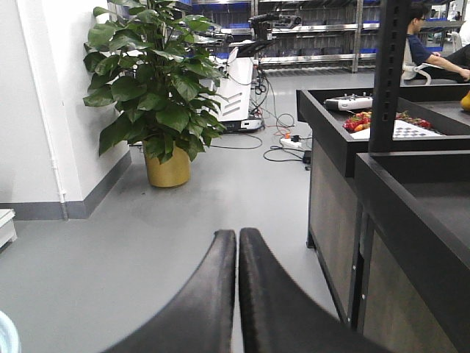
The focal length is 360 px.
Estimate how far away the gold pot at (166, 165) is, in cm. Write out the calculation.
Real size ≈ 28.8 cm
Edge pixels: (146, 165), (189, 165)
Size in pixels = 189 − 146 = 43 px
Distance = focal length × real size / size in pixels = 360 × 28.8 / 43 = 241.1 cm
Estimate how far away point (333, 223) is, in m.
1.281
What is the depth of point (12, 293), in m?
1.528
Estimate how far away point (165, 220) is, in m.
2.056
